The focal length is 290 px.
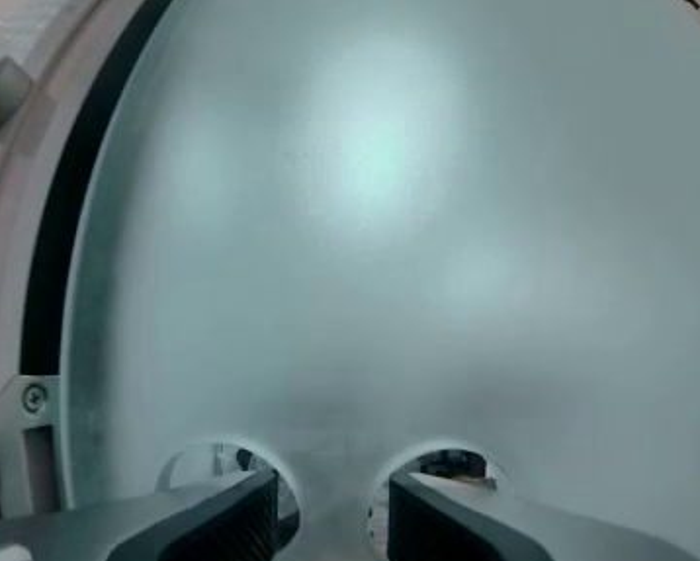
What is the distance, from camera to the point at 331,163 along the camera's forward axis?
0.119 metres

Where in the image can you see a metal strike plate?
[30, 403]

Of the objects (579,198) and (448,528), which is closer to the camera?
(448,528)

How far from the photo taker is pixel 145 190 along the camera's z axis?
0.381ft

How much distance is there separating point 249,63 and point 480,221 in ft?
0.442

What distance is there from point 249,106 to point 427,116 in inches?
3.12

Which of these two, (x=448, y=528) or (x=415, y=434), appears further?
(x=415, y=434)

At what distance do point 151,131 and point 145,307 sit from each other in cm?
8.7

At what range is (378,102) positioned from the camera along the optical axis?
0.414 feet

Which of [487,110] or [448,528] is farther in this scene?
[487,110]

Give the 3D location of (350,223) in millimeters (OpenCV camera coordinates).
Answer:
(0, -22, 115)

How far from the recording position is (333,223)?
116 millimetres

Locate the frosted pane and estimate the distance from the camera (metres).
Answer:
(460, 194), 0.118 metres

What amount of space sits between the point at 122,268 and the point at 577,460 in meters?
0.217

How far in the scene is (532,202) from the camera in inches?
4.69

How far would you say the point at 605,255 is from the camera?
0.115 metres

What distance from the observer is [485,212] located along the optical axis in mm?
117

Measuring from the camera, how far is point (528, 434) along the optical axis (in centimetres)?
9.9

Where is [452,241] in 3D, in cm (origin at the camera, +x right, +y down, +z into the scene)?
(4.0, -1.6, 11.4)
